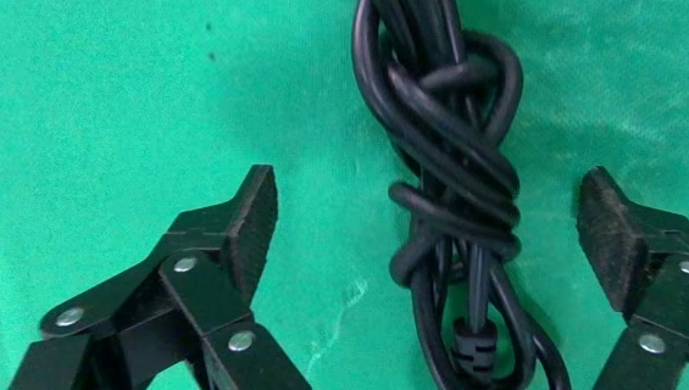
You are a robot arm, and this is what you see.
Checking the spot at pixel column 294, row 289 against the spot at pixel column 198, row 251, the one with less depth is the spot at pixel column 198, row 251.
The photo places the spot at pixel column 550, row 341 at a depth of 0.15m.
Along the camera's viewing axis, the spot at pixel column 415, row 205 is 0.13m out.
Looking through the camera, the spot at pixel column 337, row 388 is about 0.18m away.
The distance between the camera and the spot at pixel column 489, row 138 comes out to 0.12m.
